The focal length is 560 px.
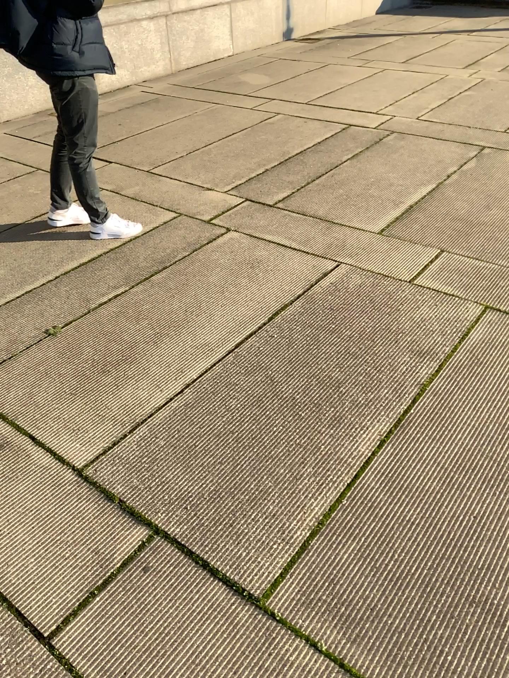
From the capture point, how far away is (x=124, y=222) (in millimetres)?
3363

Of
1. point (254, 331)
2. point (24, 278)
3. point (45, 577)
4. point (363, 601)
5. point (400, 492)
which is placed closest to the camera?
point (363, 601)

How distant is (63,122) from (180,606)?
2328 millimetres

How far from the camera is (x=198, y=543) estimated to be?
5.21 feet

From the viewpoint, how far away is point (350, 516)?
65.4 inches

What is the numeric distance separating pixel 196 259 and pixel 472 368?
1.52m

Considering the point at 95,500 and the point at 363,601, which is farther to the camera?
the point at 95,500

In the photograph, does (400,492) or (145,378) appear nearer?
(400,492)

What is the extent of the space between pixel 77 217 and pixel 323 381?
2.10m

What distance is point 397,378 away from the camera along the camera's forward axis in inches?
84.3

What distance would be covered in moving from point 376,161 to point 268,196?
38.7 inches

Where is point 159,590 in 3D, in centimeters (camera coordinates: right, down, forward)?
(-25, 69, 149)

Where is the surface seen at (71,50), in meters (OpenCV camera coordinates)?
(-0.82, -1.27, 2.54)

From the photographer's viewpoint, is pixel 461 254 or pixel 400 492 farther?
pixel 461 254

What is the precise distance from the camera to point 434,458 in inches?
71.7

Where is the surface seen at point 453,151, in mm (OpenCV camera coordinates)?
(1509, -1366, 4227)

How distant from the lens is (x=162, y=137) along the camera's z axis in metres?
4.84

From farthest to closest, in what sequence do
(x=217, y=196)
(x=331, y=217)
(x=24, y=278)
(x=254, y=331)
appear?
(x=217, y=196)
(x=331, y=217)
(x=24, y=278)
(x=254, y=331)

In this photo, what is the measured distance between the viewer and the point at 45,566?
1.57 metres

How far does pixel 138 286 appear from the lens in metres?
2.81

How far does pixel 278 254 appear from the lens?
301 cm

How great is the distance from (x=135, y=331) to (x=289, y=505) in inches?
45.1

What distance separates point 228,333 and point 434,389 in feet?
2.91
